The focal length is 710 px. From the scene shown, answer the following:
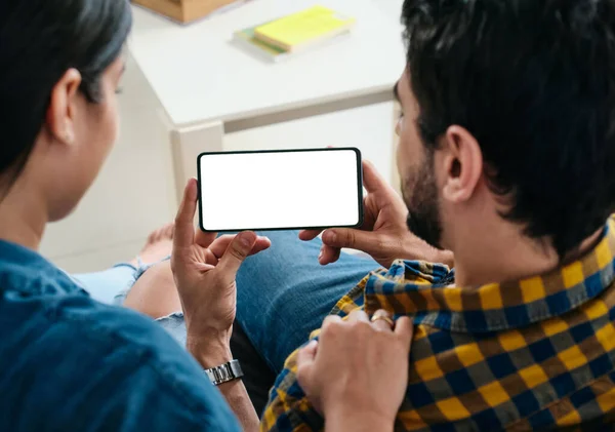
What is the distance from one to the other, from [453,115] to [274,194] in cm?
34

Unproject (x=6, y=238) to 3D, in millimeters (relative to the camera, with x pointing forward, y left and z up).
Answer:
(599, 254, -19)

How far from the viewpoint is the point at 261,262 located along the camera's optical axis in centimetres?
104

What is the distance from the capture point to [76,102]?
600mm

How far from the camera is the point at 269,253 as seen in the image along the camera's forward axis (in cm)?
105

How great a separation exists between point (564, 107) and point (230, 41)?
817mm

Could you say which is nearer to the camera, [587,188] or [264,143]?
[587,188]

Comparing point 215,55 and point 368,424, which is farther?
point 215,55

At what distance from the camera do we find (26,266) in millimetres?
549

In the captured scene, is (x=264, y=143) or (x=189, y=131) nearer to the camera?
(x=189, y=131)

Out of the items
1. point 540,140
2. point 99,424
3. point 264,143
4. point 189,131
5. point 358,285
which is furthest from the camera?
point 264,143

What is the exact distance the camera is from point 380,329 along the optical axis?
70 centimetres

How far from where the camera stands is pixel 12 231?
0.60m

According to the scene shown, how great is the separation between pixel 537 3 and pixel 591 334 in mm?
289

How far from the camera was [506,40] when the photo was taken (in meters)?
0.58

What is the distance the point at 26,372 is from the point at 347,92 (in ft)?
2.57

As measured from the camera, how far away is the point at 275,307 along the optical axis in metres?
0.96

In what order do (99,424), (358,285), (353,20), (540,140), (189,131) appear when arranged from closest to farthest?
(99,424)
(540,140)
(358,285)
(189,131)
(353,20)

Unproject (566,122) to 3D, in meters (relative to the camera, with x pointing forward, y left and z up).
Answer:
(0.58, -0.21, 0.08)

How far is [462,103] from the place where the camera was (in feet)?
2.02

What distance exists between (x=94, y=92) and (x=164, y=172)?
3.95ft

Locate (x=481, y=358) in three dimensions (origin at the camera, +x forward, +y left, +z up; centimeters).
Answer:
(64, -16, -13)

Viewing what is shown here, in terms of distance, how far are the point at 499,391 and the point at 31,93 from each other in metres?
0.46
